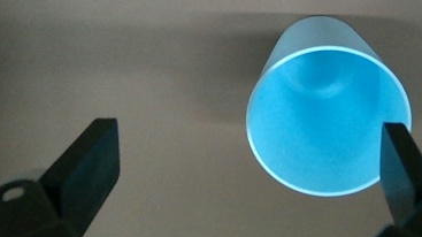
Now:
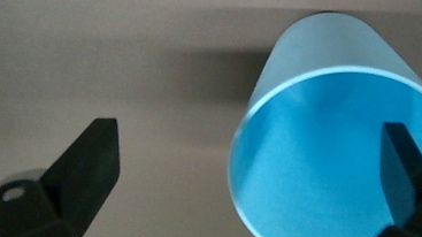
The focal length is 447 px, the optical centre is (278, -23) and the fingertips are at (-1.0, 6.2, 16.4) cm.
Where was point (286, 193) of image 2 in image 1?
[287, 145]
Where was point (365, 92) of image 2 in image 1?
[347, 78]
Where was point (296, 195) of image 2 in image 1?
[293, 147]
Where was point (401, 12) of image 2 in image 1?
[378, 16]
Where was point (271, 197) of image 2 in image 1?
[275, 146]
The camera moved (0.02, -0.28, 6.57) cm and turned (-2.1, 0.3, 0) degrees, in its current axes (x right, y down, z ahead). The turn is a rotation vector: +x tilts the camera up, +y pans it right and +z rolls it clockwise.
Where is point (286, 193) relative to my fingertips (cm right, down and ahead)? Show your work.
Same point in image 1: (287, 145)
Lens distortion: small
Corrected for the turn = (287, 145) rotated by (2.1, -0.3, 0) degrees = (285, 127)
Shift in y = 127 - 193 = -66 px
Pixels from centre = 127 - (-23) = 150 px
Depth = (focal length * move down - pixels from centre * move ahead) / shift = (447 * (-0.28) - 150 * 6.57) / (-66) = (-125.16 - 985.5) / (-66) = -1110.66 / (-66) = 16.8 cm
Right of the camera = (x - centre x) * depth / focal length = (286 - 278) * 16.8 / 447 = 0.3 cm
Down from the camera = (y - centre y) * depth / focal length = (193 - (-23)) * 16.8 / 447 = 8.1 cm
From the fingertips = (right, down, depth) - fingertips = (0.3, 8.1, 16.8) - (-1.0, 6.2, 16.4) = (1.3, 1.9, 0.4) cm
Between the fingers? no
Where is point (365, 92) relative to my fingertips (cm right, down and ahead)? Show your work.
Same point in image 1: (347, 78)
Lens distortion: small
Corrected for the turn = (347, 78) rotated by (2.1, -0.3, 0) degrees = (344, 61)
Shift in y = 61 - 92 = -31 px
Pixels from centre = 61 - (-23) = 84 px
Depth = (focal length * move down - pixels from centre * move ahead) / shift = (447 * (-0.28) - 84 * 6.57) / (-31) = (-125.16 - 551.88) / (-31) = -677.04 / (-31) = 21.8 cm
Right of the camera = (x - centre x) * depth / focal length = (365 - 278) * 21.8 / 447 = 4.2 cm
Down from the camera = (y - centre y) * depth / focal length = (92 - (-23)) * 21.8 / 447 = 5.6 cm
From the fingertips = (right, down, depth) - fingertips = (4.2, 5.6, 21.8) - (-1.0, 6.2, 16.4) = (5.2, -0.6, 5.4) cm
Between the fingers? no
